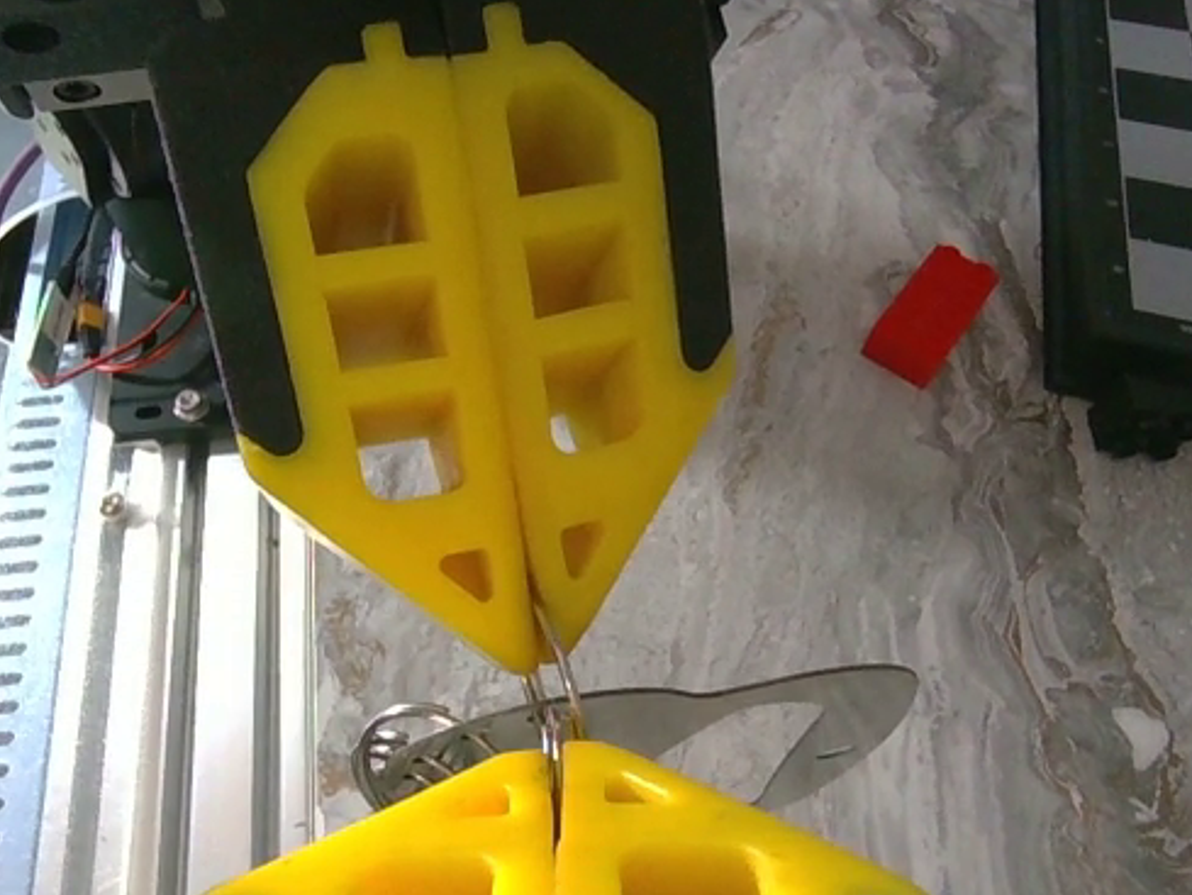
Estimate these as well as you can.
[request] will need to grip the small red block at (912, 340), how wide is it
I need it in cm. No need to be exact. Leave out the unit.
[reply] 3
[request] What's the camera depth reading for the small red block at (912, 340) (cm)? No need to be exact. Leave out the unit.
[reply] 40
